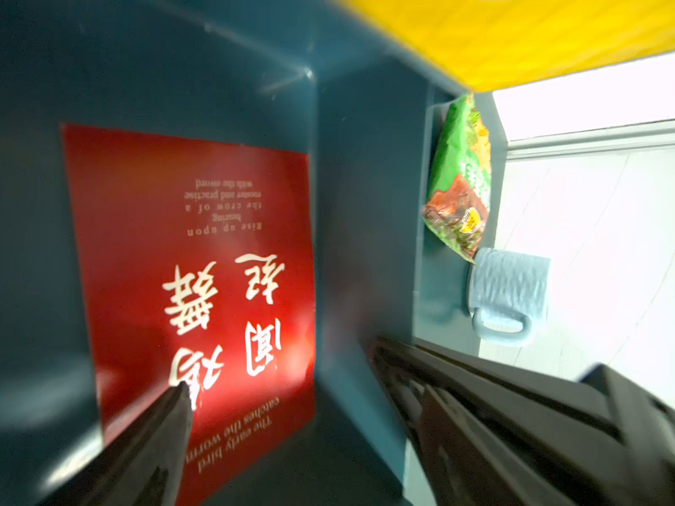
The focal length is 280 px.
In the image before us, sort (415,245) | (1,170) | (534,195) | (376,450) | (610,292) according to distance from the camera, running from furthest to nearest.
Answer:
(534,195)
(610,292)
(376,450)
(415,245)
(1,170)

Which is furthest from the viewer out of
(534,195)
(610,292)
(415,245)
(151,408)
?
(534,195)

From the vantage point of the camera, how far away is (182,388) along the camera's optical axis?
90 mm

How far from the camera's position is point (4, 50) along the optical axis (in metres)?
0.059

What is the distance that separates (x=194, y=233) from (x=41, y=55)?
5.8 cm

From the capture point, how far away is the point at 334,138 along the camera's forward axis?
0.129 m

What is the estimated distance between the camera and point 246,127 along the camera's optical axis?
0.106 metres

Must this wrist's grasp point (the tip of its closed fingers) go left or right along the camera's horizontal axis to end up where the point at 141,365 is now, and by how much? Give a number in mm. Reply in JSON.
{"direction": "left", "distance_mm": 54}

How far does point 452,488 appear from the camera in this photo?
0.279 ft

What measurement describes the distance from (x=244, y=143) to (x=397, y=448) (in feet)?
0.470

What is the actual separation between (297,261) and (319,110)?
0.067 meters

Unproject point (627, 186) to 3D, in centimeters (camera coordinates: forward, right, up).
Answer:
(51.0, 46.4, 10.2)

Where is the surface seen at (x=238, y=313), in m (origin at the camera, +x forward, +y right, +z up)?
(0.112, -0.041, -0.023)

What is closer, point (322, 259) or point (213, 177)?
point (213, 177)

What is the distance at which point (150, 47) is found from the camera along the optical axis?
0.262ft

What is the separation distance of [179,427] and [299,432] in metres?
0.080

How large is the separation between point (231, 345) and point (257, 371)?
1.9 cm

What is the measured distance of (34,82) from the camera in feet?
0.208

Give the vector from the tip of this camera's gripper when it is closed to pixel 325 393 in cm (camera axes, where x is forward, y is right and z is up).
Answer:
(6.1, 0.3, -2.3)

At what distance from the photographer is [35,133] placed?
6.4 centimetres

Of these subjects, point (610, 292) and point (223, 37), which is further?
point (610, 292)

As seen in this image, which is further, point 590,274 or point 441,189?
point 590,274

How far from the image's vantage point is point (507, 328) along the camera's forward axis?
40.2 centimetres

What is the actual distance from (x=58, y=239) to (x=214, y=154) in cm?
5.2

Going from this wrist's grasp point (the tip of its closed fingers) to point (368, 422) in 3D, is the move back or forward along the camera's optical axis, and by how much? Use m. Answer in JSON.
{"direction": "forward", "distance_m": 0.049}

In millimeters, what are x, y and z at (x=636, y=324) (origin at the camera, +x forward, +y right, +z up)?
(482, 447, -100)

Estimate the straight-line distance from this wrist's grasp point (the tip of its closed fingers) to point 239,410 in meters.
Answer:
0.042
